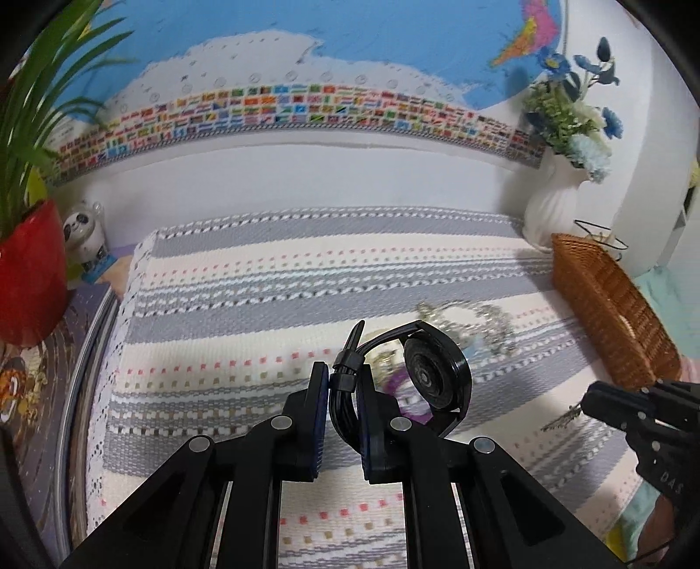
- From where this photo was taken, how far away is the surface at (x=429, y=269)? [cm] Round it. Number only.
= 31
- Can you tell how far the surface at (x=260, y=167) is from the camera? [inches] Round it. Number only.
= 12
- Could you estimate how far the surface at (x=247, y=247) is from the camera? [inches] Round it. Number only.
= 12
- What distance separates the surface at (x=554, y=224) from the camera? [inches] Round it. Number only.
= 13
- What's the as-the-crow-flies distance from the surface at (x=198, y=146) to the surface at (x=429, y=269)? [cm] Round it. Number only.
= 32
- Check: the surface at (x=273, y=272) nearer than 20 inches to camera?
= Yep
